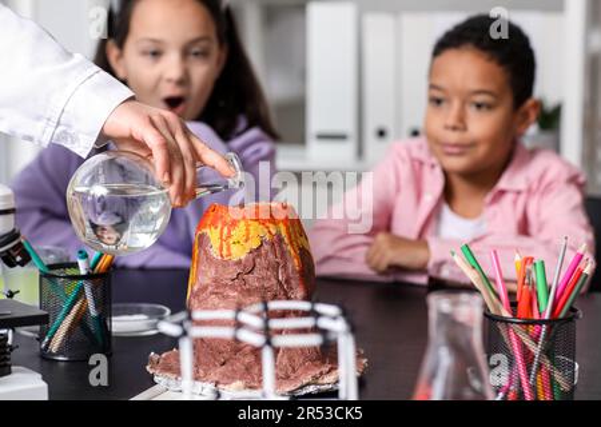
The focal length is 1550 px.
the black mesh pencil holder at [75, 314] width estimate: 7 cm
the small white model structure at [267, 340] major axis length: 16 cm
nearest pick (the small white model structure at [267, 340], the black mesh pencil holder at [75, 314]): the small white model structure
the black mesh pencil holder at [75, 314] max extent: 10 cm
the wire mesh cup at [533, 356] span across: 8 cm
farther from viewpoint the boy in pink shirt at [461, 176] vs the petri dish at [136, 318]: the boy in pink shirt
